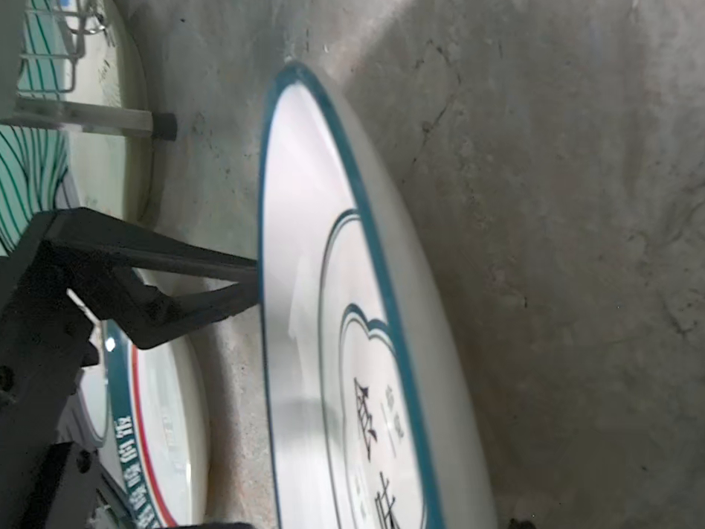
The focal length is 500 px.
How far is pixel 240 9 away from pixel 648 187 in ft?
0.701

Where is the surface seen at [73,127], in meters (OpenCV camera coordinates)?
(-0.146, -0.071, 0.323)

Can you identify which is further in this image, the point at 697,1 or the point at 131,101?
the point at 131,101

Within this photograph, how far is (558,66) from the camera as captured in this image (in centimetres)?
10.5

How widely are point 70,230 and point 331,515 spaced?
0.140 meters

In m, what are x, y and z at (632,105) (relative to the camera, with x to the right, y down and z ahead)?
(0.056, -0.030, 0.091)

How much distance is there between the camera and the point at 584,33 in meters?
0.099

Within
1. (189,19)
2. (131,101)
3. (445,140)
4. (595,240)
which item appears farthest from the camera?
(131,101)

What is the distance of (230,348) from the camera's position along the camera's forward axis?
298 mm

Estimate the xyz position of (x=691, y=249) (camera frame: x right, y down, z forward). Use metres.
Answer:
(0.064, -0.003, 0.083)

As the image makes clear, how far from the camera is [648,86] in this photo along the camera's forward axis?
0.288ft

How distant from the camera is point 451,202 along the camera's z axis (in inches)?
5.46

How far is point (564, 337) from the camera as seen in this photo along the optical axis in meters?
0.110

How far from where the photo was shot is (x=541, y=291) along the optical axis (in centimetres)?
11.5

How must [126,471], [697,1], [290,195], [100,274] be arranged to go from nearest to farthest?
[697,1] → [290,195] → [100,274] → [126,471]

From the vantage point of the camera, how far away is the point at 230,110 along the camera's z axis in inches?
10.54

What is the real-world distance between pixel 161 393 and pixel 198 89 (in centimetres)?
21.1

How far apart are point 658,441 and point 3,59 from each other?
27.9cm

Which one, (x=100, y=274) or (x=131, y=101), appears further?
(x=131, y=101)

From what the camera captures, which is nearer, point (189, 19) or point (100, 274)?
point (100, 274)

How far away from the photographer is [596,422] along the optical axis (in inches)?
4.10

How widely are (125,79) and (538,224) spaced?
316 mm

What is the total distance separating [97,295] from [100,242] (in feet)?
0.089
